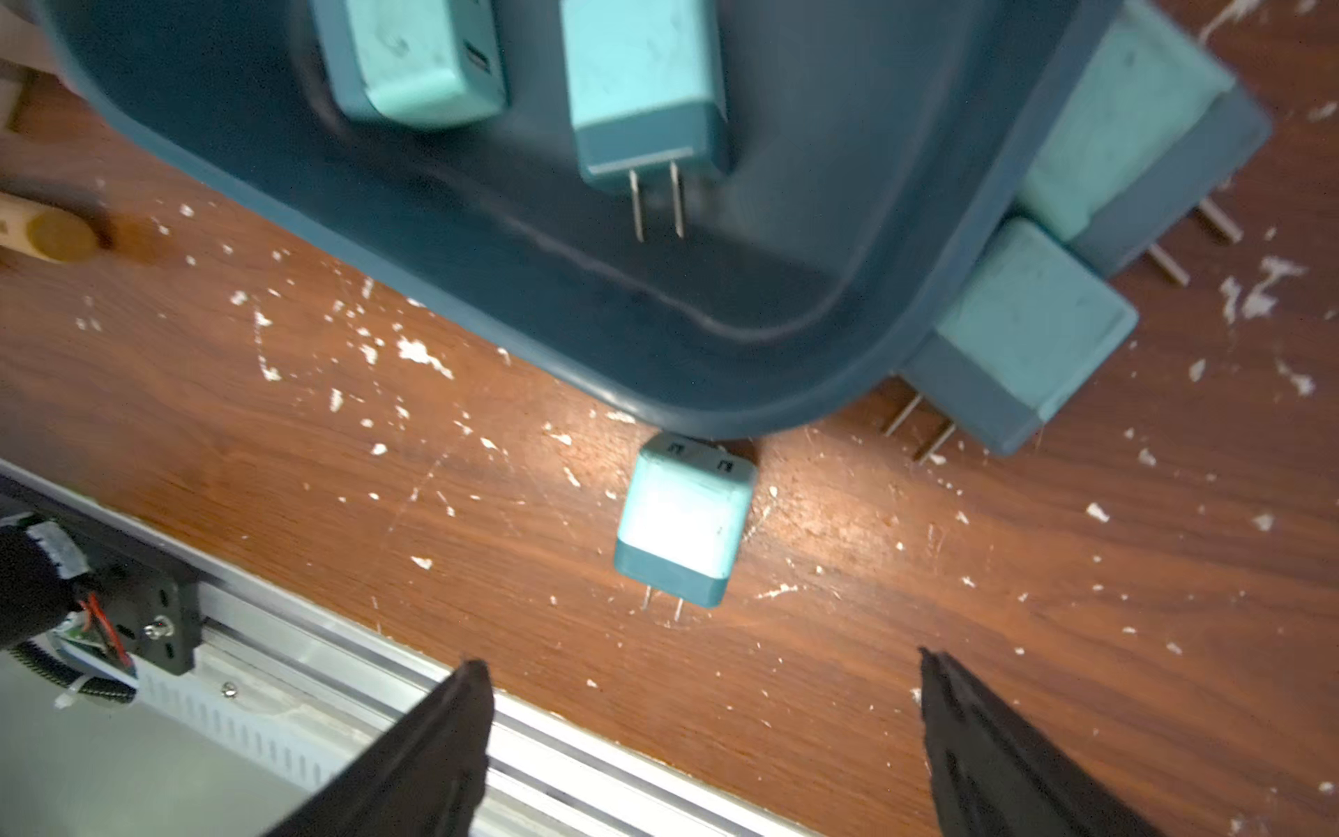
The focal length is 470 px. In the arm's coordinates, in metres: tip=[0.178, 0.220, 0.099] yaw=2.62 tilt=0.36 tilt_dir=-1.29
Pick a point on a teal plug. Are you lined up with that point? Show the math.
Teal plug: at (690, 492)
Spot straight below the gripper: (755, 516)
Error right in the image ≈ -0.017 m
Error up in the image ≈ 0.018 m
Image right, in the arm's axes = (cos(yaw), sin(yaw)) = (cos(2.62), sin(2.62)) = (-0.867, 0.498)
Image up, in the arm's axes = (-sin(yaw), cos(yaw)) = (-0.498, -0.867)
Move = error right × image right + error up × image up = -0.017 × (-0.867, 0.498) + 0.018 × (-0.498, -0.867) = (0.006, -0.024) m
Goal = tip + move = (0.178, 0.220) + (0.006, -0.024) = (0.184, 0.196) m
Length of the move = √(0.006² + (-0.024)²) = 0.025 m
Lined up (within 0.02 m)? 0.025 ≥ 0.02, so no
